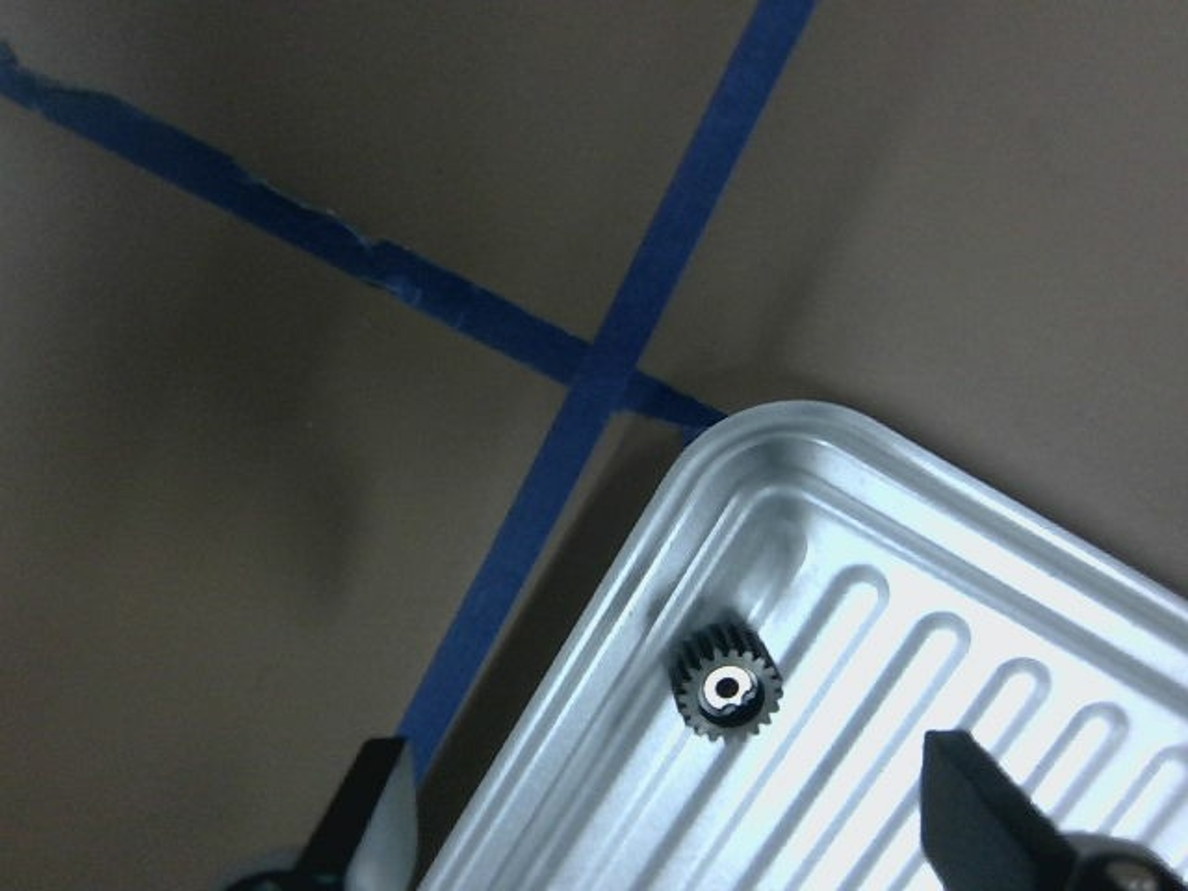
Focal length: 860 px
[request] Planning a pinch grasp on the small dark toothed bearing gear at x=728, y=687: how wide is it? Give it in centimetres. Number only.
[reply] 2.1
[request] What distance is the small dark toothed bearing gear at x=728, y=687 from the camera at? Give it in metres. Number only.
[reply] 0.174
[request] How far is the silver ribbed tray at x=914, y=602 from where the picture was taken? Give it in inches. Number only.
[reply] 7.0
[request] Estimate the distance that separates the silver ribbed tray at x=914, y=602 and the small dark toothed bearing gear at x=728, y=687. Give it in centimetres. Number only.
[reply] 4.3
